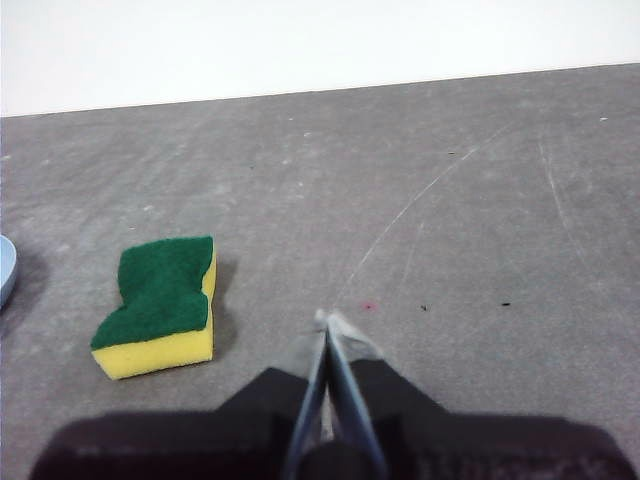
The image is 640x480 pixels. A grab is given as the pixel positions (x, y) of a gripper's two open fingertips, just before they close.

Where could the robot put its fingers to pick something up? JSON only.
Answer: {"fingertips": [[102, 315], [229, 299]]}

